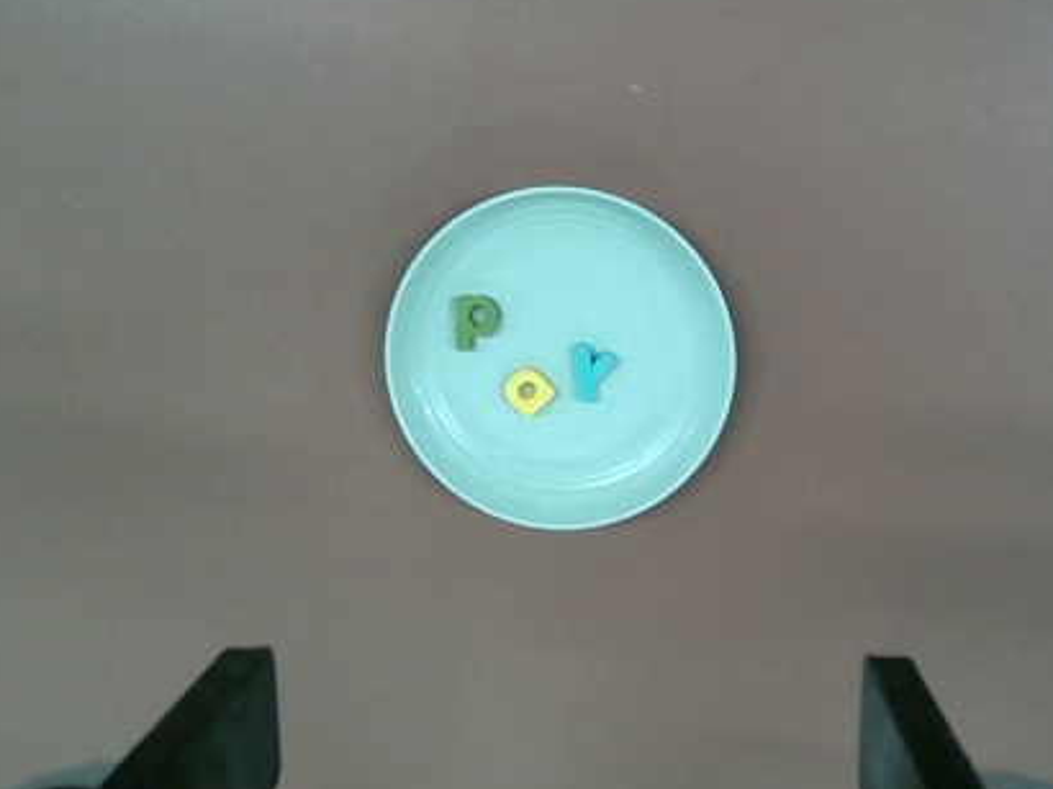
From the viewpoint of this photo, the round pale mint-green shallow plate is 0.572m away.
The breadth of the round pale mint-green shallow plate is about 0.199m.
